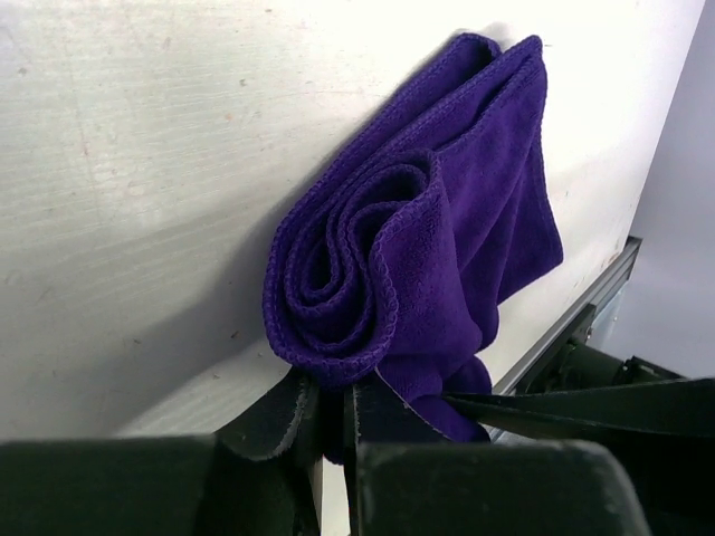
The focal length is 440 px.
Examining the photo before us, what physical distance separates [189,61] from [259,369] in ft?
0.346

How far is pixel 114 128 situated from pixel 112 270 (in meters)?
0.036

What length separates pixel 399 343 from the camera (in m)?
0.164

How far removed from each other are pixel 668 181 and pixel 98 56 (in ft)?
2.375

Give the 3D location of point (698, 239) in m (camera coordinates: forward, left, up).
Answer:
(0.623, -0.483, 0.047)

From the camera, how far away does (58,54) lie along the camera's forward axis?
0.291ft

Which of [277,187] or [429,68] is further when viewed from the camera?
[429,68]

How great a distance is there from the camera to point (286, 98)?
13.2 centimetres

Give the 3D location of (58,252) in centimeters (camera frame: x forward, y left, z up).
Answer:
(10.1, 7.2, 0.4)

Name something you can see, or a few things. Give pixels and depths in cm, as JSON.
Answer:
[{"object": "purple towel", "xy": [447, 223], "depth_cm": 15.7}]

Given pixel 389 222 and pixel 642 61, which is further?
pixel 642 61

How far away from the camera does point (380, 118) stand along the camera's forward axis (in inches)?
6.34

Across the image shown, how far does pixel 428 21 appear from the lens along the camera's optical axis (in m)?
0.165

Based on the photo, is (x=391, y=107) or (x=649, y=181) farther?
(x=649, y=181)

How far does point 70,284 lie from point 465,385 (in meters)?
0.173

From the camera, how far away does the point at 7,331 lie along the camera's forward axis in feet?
0.325

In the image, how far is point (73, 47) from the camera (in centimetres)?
9.0

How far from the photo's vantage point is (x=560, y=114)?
28.8cm
